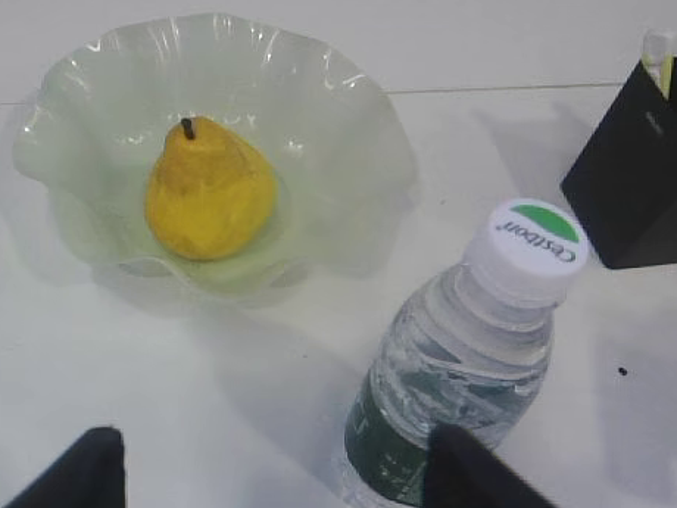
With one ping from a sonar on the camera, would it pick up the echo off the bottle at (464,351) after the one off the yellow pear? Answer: No
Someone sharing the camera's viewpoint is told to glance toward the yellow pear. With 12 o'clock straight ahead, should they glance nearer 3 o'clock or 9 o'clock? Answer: 9 o'clock
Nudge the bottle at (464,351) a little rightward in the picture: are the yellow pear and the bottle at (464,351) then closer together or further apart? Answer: Further apart
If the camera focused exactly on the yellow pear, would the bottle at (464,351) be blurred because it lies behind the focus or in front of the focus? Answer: In front of the focus
